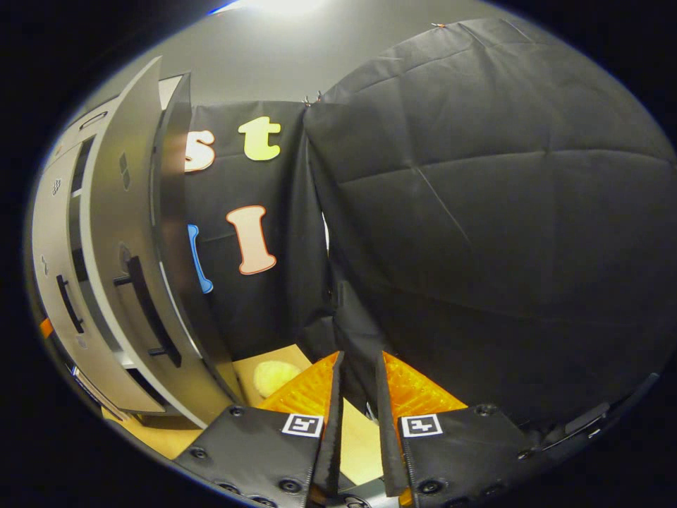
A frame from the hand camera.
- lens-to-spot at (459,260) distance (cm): 45.2
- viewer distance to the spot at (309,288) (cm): 105.2
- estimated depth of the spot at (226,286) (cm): 85.4
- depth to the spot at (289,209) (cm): 102.3
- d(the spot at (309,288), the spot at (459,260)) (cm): 74.7
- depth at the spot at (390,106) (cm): 50.3
